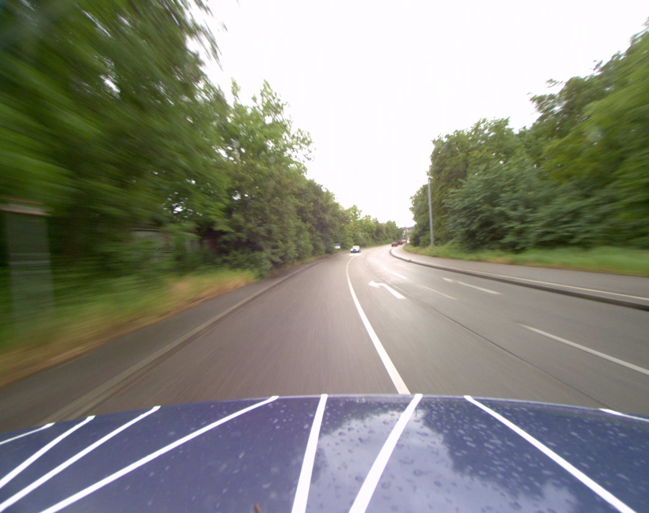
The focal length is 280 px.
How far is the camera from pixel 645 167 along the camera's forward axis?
464 inches

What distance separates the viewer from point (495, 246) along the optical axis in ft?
67.6

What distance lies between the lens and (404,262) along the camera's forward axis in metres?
27.1

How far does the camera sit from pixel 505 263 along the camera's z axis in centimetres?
1613

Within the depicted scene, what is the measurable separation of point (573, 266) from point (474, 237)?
1155cm

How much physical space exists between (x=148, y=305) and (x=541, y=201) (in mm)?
25386

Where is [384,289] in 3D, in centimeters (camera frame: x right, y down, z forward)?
(246, 135, 1135)

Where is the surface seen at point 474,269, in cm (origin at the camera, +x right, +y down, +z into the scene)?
(821, 72, 1531)

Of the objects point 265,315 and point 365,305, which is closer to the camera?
point 265,315

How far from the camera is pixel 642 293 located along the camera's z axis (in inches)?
283

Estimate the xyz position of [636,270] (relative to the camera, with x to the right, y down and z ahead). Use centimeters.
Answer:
(1029, 46, 920)

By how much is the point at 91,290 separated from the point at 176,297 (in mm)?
1775

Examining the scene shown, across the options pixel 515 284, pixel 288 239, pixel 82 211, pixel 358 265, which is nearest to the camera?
pixel 82 211

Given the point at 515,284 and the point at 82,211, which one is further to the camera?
the point at 515,284

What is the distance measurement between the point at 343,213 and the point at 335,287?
1247 inches

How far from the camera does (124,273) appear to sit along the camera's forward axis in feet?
22.1

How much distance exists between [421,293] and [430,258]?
20.3 metres

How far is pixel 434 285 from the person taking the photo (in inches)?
461

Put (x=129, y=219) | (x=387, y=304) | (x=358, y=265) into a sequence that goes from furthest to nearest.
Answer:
1. (x=358, y=265)
2. (x=387, y=304)
3. (x=129, y=219)

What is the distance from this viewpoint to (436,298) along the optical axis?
9.04 meters

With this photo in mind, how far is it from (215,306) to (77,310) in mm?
3265

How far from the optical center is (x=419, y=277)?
1494cm

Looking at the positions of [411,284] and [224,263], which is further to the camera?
[224,263]
